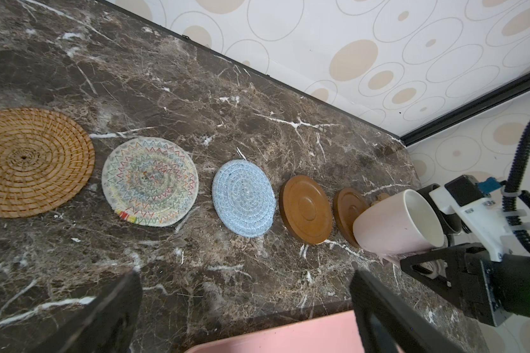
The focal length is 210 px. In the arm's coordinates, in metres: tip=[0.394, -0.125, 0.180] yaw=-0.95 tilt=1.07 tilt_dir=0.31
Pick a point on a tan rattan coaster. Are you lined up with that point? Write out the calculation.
Tan rattan coaster: at (19, 155)
Where the gripper would land if lowered vertically: (162, 292)
Offset right in the picture: about -0.152 m
Offset up in the picture: about 0.105 m
Picture right, in the arm's axes = (cos(yaw), sin(yaw)) = (cos(-0.95), sin(-0.95)) = (0.582, -0.813)
Picture up, in the arm's axes = (-sin(yaw), cos(yaw)) = (0.813, 0.582)
Move = offset right * picture right + offset up * picture up = -0.152 * (0.582, -0.813) + 0.105 * (0.813, 0.582) = (-0.003, 0.185) m
Goal = tip + move = (0.394, -0.125) + (-0.003, 0.185) = (0.391, 0.060) m
Length of the move = sqrt((-0.003)^2 + 0.185^2) = 0.185 m
Lined up (within 0.02 m)? 0.185 >= 0.02, so no
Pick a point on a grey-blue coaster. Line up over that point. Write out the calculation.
Grey-blue coaster: at (241, 189)
Where the gripper would land if lowered vertically: (162, 292)
Offset right in the picture: about 0.086 m
Offset up in the picture: about 0.122 m
Picture right, in the arm's axes = (cos(yaw), sin(yaw)) = (cos(-0.95), sin(-0.95)) = (0.582, -0.813)
Picture up, in the arm's axes = (-sin(yaw), cos(yaw)) = (0.813, 0.582)
Move = offset right * picture right + offset up * picture up = 0.086 * (0.582, -0.813) + 0.122 * (0.813, 0.582) = (0.149, 0.001) m
Goal = tip + move = (0.394, -0.125) + (0.149, 0.001) = (0.543, -0.124) m
Length of the move = sqrt(0.149^2 + 0.001^2) = 0.149 m
Lined up before the move (within 0.02 m)? 0.149 >= 0.02, so no
